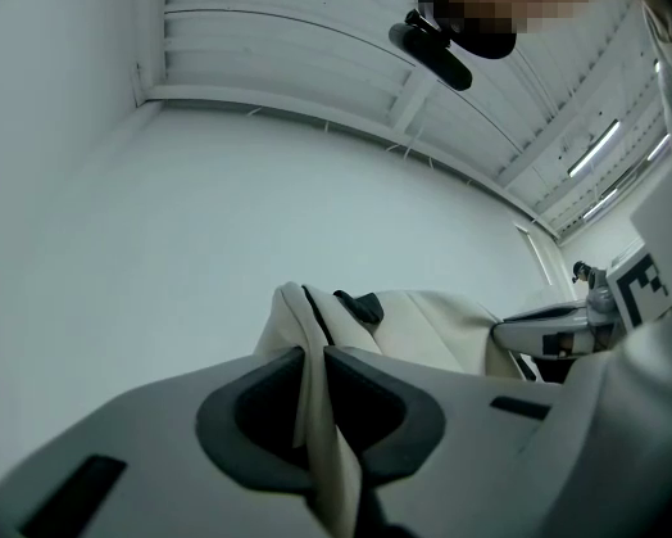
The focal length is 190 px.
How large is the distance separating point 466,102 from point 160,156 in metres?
2.267

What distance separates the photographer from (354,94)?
1.097 metres

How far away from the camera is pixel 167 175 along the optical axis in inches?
23.31

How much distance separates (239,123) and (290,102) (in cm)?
36.1

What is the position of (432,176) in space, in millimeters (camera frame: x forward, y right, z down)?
(1536, 876, -799)

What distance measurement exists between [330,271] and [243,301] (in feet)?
1.066

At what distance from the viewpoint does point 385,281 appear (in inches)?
31.53

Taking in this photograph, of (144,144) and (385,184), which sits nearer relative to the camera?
(144,144)

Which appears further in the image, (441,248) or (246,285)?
(441,248)

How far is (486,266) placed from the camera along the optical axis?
123.3 centimetres

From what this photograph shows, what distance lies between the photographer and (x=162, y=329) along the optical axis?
1.347ft

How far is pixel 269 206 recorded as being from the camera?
0.737 m

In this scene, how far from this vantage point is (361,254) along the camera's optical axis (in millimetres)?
814

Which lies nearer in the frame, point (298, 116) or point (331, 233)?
point (331, 233)

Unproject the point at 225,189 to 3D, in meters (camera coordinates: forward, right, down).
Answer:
(0.684, -0.459, -0.331)

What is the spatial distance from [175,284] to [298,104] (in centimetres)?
126.0

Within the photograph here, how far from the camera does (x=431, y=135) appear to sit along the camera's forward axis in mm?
1466
